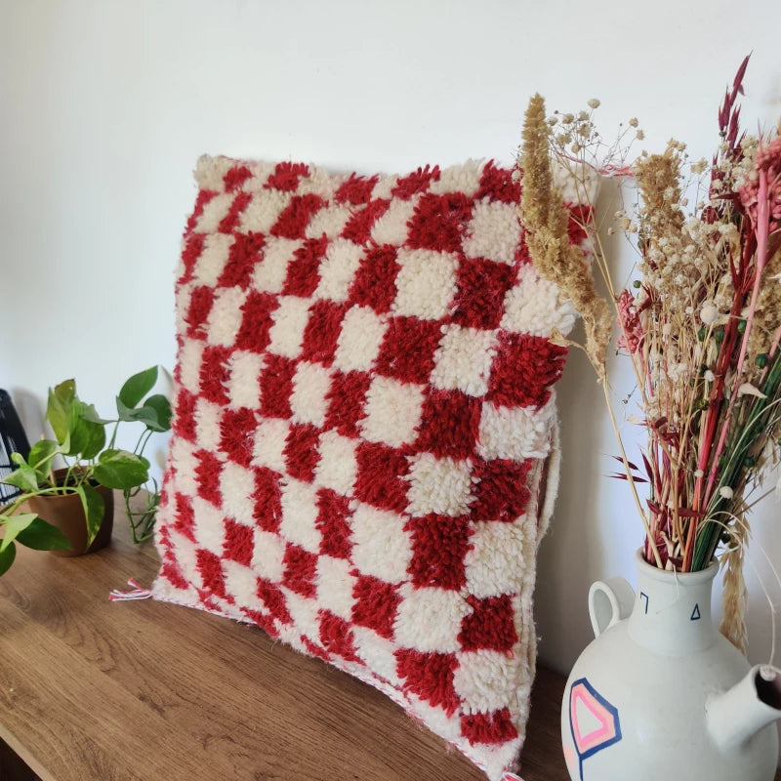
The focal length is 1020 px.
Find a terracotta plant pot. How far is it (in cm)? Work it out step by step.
Position in the image: (75, 518)
Edge pixels: (34, 497), (110, 538)
Size in the image = √((110 - 34)² + (538 - 497)²) = 86 px
Actual size ≈ 9.5 cm
Depth = focal length × actual size / size in the image = 1020 × 9.5 / 86 = 112.7 cm
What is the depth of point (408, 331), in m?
0.82
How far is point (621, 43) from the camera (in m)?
0.78
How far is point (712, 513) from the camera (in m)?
0.66
